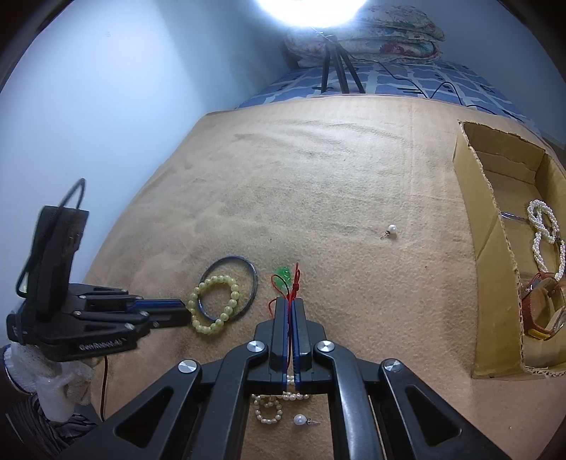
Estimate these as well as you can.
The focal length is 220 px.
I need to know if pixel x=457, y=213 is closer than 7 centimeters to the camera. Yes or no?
no

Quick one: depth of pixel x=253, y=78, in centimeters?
67 centimeters

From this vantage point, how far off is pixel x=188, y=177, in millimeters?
372 millimeters

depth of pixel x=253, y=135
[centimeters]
39 centimeters

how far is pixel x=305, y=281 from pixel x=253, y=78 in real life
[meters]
0.86 meters

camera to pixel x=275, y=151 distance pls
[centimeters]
32 centimeters

